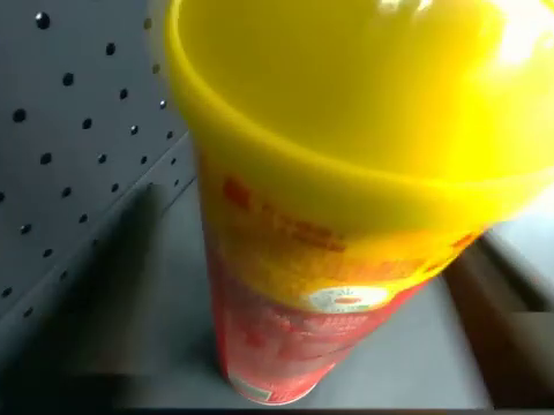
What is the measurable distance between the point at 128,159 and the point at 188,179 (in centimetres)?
7.9

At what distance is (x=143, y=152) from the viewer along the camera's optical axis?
9.50 inches

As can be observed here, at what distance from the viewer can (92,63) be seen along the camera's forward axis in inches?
6.95

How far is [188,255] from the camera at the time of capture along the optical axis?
0.265 m

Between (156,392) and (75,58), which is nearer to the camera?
(75,58)

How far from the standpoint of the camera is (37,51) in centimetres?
14.9

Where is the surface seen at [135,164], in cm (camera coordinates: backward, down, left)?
(-23.8, -2.7, 9.1)

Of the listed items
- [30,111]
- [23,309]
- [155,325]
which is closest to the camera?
[30,111]

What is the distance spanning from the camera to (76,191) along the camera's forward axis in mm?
201

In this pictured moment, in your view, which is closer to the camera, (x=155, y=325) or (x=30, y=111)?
(x=30, y=111)

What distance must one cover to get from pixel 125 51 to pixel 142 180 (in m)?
0.087

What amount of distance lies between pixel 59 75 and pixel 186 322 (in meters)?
0.157

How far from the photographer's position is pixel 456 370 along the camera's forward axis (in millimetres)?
235

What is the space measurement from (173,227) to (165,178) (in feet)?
0.122

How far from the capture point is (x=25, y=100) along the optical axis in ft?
0.501

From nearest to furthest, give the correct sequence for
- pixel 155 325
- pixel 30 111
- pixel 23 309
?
pixel 30 111, pixel 23 309, pixel 155 325

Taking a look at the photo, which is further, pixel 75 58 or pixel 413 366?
pixel 413 366

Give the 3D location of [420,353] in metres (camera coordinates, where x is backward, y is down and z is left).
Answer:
(-0.240, 0.092, -0.090)

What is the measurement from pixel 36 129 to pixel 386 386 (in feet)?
0.761

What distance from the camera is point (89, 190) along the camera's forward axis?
21.0cm

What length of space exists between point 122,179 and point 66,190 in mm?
40

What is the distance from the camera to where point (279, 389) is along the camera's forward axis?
0.162 m

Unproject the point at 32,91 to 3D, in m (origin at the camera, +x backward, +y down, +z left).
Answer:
(-0.154, -0.049, 0.103)
